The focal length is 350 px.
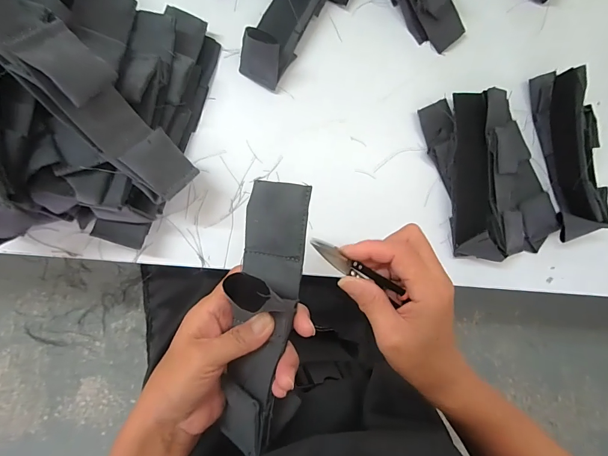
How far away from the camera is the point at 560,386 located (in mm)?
1267

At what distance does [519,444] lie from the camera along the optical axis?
261 millimetres

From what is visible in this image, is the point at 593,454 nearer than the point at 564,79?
No

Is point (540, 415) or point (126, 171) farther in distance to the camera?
point (540, 415)

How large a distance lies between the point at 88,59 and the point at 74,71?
0.02 metres

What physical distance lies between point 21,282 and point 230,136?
1.08m

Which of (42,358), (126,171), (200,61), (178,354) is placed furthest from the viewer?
(42,358)

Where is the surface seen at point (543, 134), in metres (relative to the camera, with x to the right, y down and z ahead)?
(0.312, -0.121, 0.432)

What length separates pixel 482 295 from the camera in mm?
1293

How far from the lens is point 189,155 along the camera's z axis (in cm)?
39.9

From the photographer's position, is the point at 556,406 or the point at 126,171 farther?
the point at 556,406

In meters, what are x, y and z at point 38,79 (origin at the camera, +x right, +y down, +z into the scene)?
(-0.189, -0.107, 0.269)

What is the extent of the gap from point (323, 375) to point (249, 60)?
0.34 metres

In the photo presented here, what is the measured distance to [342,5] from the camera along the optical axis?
40.9 centimetres

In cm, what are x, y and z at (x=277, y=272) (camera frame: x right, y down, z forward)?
(-1.8, 3.1, 25.2)

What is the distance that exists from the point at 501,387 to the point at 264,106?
4.489 ft

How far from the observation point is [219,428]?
10.86 inches

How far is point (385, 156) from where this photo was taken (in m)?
0.42

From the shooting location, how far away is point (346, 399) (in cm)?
31.1

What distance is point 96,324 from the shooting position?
1171 millimetres

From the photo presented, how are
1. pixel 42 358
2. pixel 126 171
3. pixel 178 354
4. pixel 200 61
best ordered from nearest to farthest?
pixel 178 354 < pixel 126 171 < pixel 200 61 < pixel 42 358

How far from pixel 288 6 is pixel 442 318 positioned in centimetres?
35.9

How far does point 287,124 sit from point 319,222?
12.0cm
